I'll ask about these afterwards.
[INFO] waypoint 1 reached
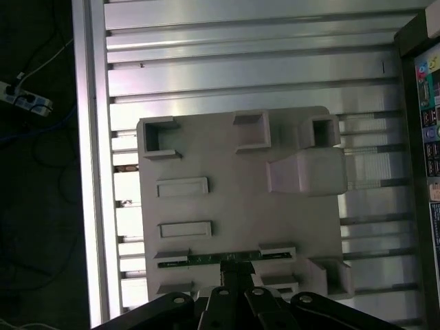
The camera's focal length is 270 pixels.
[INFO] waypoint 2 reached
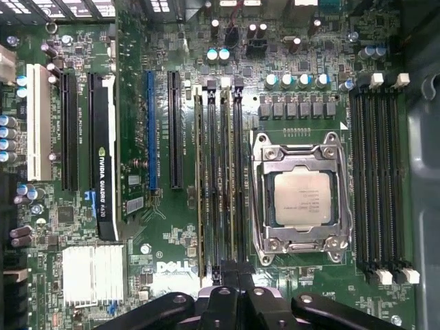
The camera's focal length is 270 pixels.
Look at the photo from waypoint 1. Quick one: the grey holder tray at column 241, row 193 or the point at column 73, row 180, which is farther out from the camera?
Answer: point at column 73, row 180
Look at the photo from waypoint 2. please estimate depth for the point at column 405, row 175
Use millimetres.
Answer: 217
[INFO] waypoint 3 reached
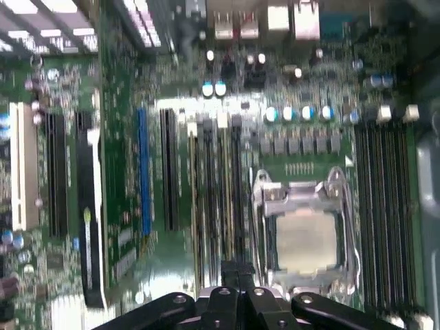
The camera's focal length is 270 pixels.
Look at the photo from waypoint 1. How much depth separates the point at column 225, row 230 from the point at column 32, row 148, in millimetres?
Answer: 829
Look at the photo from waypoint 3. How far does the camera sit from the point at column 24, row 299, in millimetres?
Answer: 195
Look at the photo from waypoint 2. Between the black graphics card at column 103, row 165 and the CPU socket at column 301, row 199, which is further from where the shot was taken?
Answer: CPU socket
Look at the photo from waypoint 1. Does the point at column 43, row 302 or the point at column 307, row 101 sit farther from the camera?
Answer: point at column 43, row 302
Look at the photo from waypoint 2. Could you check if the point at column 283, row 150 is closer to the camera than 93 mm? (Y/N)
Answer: N
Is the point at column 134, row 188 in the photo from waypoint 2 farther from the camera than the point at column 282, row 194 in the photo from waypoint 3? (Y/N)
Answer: N
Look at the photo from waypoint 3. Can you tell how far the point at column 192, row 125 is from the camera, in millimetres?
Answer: 183
